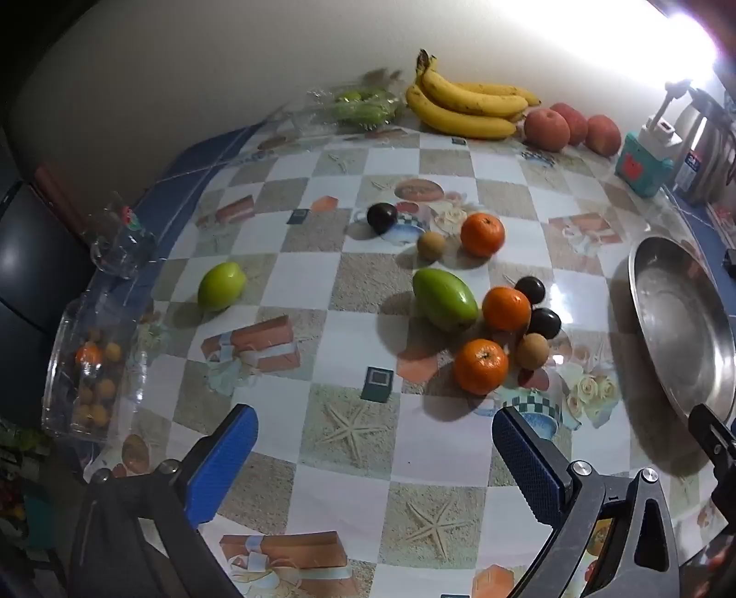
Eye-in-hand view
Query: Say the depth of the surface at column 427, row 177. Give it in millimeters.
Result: 347 mm.
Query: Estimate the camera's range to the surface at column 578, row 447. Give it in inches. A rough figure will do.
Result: 6 in.
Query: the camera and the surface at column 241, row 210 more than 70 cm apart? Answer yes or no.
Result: No.
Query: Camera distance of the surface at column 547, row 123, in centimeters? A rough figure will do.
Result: 35 cm.
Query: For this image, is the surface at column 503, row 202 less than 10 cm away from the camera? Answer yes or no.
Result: No.
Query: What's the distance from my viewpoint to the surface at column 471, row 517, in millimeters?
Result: 137 mm.
